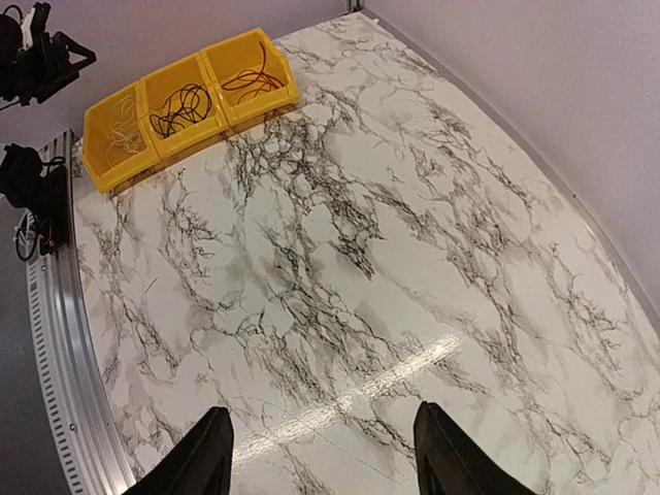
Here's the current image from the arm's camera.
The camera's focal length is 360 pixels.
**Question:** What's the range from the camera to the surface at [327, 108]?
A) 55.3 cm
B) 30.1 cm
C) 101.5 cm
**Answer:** A

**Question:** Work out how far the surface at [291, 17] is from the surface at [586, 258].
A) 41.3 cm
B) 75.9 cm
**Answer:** B

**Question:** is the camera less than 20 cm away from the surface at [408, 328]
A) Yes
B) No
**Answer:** B

